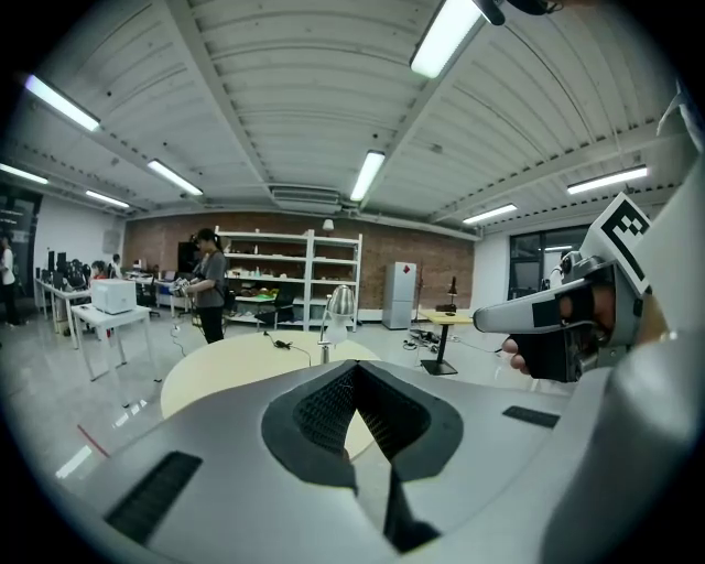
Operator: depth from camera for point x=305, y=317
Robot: roughly 2959 mm
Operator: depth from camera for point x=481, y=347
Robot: roughly 2441 mm
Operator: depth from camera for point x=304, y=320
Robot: roughly 2960 mm
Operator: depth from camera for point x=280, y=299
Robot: roughly 2595 mm
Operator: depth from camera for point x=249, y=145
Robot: roughly 1579 mm
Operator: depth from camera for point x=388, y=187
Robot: roughly 2818 mm
